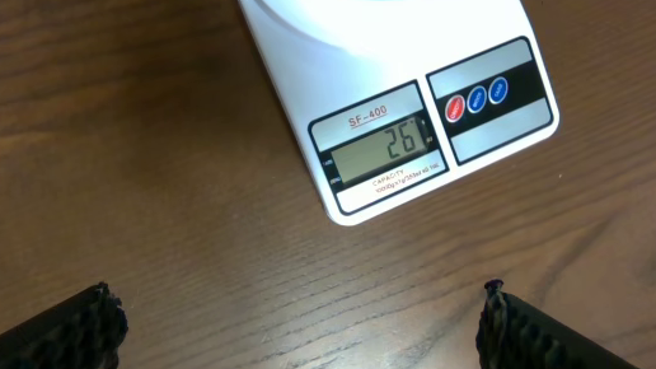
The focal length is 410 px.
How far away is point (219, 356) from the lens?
23.0 cm

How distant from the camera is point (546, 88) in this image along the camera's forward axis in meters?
0.25

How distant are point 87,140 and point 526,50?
25.7 centimetres

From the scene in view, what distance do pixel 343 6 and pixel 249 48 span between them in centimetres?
6.3

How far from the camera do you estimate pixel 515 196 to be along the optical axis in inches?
10.31

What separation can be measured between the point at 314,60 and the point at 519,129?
12.7cm

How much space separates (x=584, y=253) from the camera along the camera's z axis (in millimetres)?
268

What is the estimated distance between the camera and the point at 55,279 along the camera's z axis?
21.6cm

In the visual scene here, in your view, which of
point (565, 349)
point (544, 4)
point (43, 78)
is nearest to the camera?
point (565, 349)

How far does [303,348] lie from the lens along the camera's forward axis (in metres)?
0.24

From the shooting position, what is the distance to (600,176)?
0.893ft

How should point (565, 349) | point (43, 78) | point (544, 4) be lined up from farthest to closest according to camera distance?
1. point (544, 4)
2. point (43, 78)
3. point (565, 349)

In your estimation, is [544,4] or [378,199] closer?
[378,199]

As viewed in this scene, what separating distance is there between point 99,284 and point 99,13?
15.2 cm

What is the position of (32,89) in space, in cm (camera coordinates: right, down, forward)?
(-16.4, -5.3, 21.7)

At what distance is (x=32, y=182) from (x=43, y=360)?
183mm

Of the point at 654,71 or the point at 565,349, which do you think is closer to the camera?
the point at 565,349

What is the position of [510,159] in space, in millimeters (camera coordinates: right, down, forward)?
(113, -16, 262)

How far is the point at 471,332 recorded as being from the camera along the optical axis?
25.4 centimetres

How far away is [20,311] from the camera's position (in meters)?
0.21

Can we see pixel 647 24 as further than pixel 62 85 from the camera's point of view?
Yes

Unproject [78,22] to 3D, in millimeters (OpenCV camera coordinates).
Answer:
(-142, -92, 222)

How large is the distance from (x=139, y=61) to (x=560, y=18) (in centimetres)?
26.5
